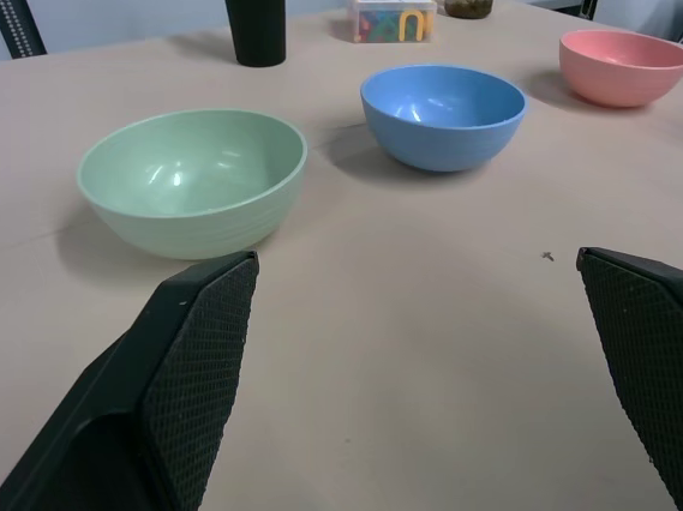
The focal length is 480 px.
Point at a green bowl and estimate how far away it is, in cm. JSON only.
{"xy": [187, 184], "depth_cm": 33.5}
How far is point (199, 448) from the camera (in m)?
0.070
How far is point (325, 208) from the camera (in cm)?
32.9
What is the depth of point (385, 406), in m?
0.210
